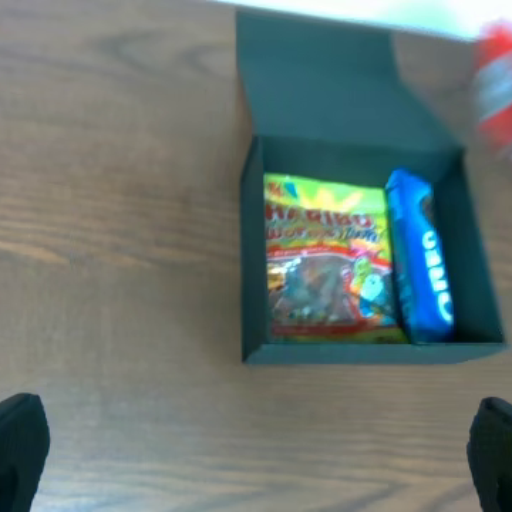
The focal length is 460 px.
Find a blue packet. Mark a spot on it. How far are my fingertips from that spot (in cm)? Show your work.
Where the fingertips would meet: pixel (250, 420), depth ~ 9.5 cm
Blue packet: pixel (424, 292), depth ~ 40.3 cm
Ahead = object depth - fingertip depth = 40.3 - 9.5 = 30.8 cm
Right of the fingertips ~ 14.9 cm
Down from the fingertips ~ -0.3 cm
Total distance = sqrt(ahead**2 + right**2 + down**2) = sqrt(30.8**2 + 14.9**2 + (-0.3)**2) = 34.2 cm
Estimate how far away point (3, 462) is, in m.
0.08
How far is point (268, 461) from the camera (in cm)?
36.4
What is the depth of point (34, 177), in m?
0.42
